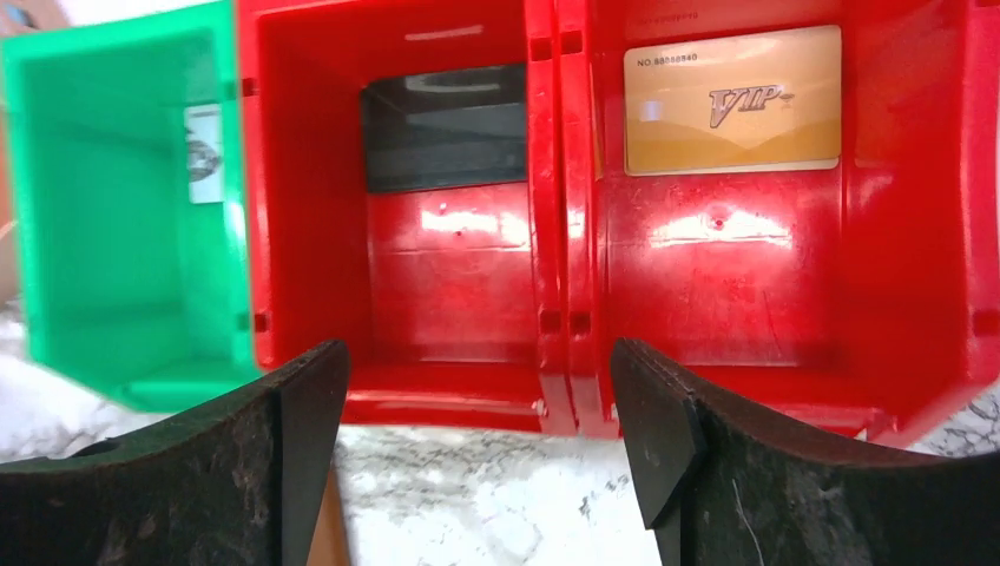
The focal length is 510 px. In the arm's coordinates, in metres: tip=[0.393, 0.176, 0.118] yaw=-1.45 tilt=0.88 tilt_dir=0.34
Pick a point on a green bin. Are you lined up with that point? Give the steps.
Green bin: pixel (123, 106)
Going straight down, the gripper lands at: (540, 320)
Error right in the image ≈ -0.207 m
Error up in the image ≈ 0.107 m
Image right, in the arm's axes = (cos(yaw), sin(yaw)) = (cos(-1.45), sin(-1.45)) = (0.121, -0.993)
Image up, in the arm's axes = (-sin(yaw), cos(yaw)) = (0.993, 0.121)
Move = error right × image right + error up × image up = -0.207 × (0.121, -0.993) + 0.107 × (0.993, 0.121) = (0.081, 0.218) m
Goal = tip + move = (0.393, 0.176) + (0.081, 0.218) = (0.474, 0.394) m
Distance to move = √(0.081² + 0.218²) = 0.233 m
Lined up (within 0.02 m)? 0.233 ≥ 0.02, so no
